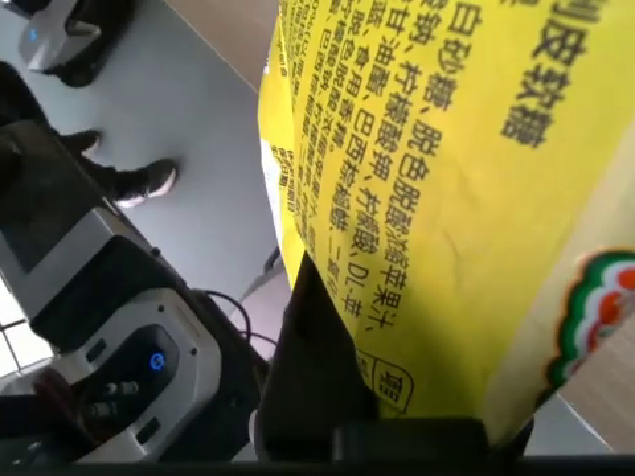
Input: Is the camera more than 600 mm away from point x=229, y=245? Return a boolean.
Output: True
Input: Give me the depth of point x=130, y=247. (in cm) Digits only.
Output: 45.9
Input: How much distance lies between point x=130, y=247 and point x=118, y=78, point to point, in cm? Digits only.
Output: 152.2
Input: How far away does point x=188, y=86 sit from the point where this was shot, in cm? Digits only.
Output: 155.8
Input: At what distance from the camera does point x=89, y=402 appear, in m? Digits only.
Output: 0.409
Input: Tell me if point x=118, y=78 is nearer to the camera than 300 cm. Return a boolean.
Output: True
